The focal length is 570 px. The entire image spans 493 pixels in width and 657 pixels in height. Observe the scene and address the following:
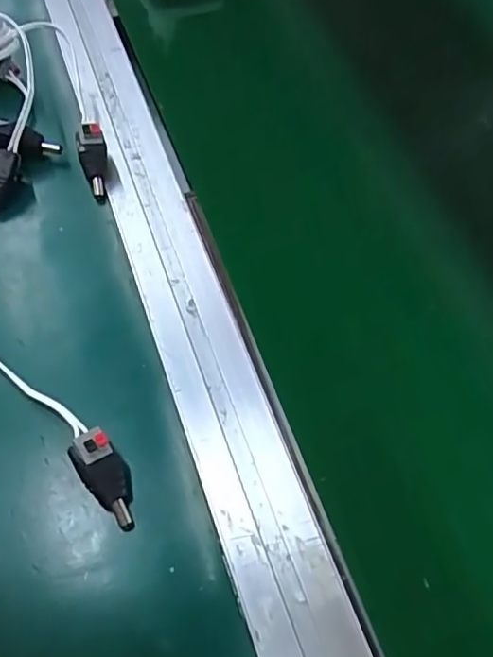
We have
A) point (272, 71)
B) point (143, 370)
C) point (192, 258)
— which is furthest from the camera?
point (272, 71)

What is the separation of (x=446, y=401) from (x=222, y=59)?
0.62 metres

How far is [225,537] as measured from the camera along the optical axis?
230 mm

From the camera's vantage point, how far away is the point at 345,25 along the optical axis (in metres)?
0.54

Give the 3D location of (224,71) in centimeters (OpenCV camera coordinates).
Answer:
(-2.1, -24.3, 52.3)

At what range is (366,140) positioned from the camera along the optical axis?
664 mm

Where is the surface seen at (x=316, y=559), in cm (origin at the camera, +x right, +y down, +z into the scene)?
(2.8, 9.2, 23.0)

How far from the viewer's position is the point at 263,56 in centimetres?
53.0

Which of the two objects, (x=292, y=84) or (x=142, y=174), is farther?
(x=292, y=84)

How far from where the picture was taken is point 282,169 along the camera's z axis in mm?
673

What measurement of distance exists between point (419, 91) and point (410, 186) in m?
0.13

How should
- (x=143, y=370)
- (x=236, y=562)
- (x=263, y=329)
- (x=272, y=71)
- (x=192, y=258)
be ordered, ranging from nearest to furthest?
(x=236, y=562)
(x=143, y=370)
(x=192, y=258)
(x=272, y=71)
(x=263, y=329)

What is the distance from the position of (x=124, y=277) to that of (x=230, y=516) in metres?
0.12

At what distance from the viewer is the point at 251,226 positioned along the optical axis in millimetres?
728

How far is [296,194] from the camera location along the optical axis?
2.315 ft

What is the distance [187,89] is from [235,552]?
17.28 inches

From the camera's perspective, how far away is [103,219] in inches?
11.73

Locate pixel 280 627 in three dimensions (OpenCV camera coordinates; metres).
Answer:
(0.013, 0.112, 0.218)

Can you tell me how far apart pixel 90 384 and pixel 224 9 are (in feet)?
1.14

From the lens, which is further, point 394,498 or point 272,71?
point 394,498

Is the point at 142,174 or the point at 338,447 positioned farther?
the point at 338,447

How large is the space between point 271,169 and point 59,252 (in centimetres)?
43.1

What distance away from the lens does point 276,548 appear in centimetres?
23.7
